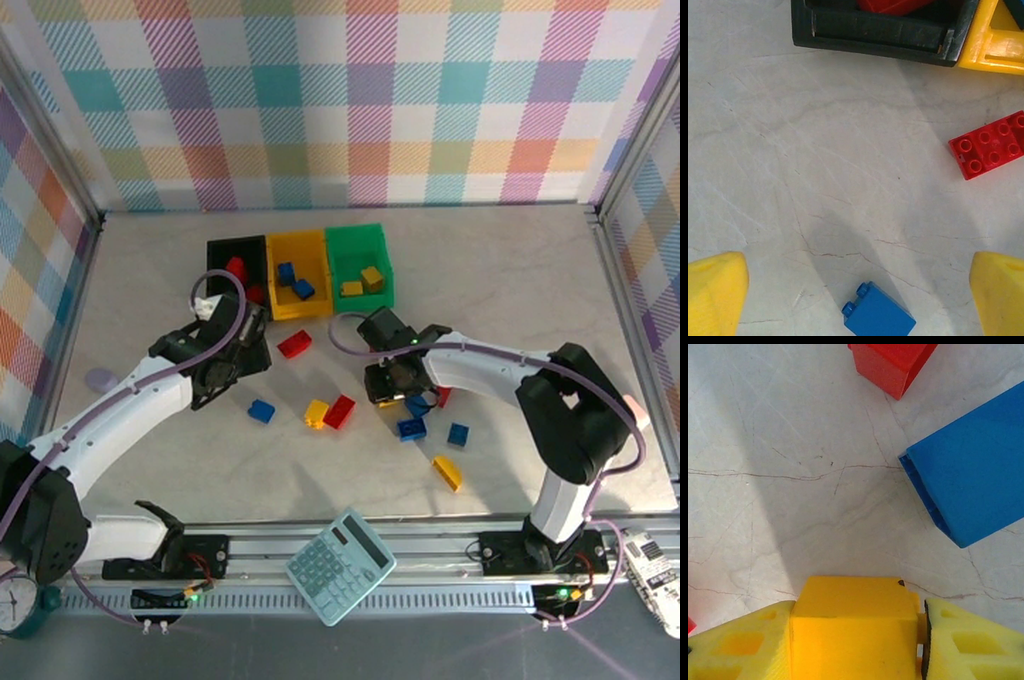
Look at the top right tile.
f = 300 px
Give the along-axis distance from the fingertip plane to the blue lego near (878, 320). Measure in mm. Leave out the unit.

60

Teleop check: in the wrist view, should I jog up or down to line up with the blue lego near (878, 320), and how far? Measure in mm. Leave out the unit. Use signs: + is up.

-112

I need the approach-axis distance from the fingertips to the red lego near (996, 145). Measure in mm. Leave out the unit.

128

Must the end effector translate rightward to align with the red lego near (996, 145)? (yes/no)

yes

Does aligning the hand with the blue lego near (878, 320) involve moving right? (yes/no)

yes

